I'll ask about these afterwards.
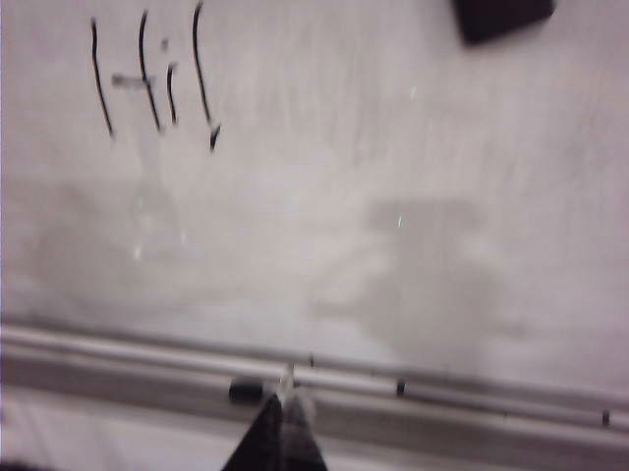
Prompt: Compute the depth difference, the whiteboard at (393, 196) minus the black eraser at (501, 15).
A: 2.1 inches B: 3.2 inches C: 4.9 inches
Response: B

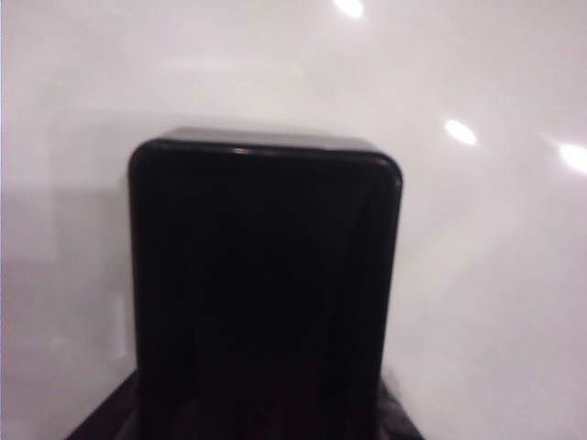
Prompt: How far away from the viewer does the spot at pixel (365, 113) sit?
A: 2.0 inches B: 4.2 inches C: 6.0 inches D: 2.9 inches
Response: B

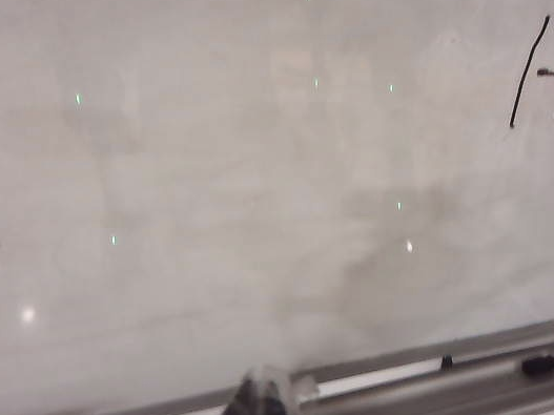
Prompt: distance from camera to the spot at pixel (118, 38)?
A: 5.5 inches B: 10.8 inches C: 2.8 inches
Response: B

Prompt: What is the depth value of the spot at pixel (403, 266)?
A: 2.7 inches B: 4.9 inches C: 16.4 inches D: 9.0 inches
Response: C

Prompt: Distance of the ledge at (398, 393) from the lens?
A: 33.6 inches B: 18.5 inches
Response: B

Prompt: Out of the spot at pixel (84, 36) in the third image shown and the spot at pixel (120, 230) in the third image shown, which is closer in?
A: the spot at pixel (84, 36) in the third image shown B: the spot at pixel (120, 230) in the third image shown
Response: A

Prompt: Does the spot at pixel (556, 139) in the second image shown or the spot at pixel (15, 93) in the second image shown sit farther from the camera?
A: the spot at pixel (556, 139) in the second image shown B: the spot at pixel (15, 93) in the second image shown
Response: A

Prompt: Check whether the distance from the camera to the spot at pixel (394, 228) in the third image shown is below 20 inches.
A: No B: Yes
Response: B

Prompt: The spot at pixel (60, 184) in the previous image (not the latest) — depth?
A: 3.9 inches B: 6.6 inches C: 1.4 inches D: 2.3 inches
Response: A

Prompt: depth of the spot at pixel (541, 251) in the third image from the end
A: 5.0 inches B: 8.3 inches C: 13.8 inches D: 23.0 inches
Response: C

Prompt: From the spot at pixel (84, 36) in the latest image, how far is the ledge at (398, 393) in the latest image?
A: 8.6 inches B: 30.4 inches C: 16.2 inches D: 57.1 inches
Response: C

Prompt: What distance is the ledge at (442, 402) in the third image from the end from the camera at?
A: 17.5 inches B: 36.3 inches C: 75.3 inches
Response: A

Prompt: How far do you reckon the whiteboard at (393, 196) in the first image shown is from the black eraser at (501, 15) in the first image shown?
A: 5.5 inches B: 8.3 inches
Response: A

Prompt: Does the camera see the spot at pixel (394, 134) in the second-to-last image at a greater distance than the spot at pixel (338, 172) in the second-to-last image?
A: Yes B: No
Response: A

